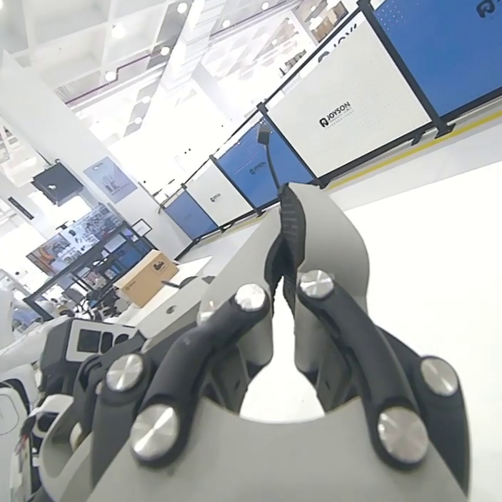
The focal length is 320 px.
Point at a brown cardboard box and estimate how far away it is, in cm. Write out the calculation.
Pixel: (140, 283)
Edge pixels: (126, 298), (167, 257)
Apparent span = √((167 − 126)² + (298 − 257)²) = 58 px
Actual span ≈ 27.1 cm
Depth = focal length × actual span ÷ apparent span = 320 × 27.1 ÷ 58 = 149.5 cm
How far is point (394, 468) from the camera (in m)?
0.06
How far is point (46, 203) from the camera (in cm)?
481.5
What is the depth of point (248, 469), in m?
0.06
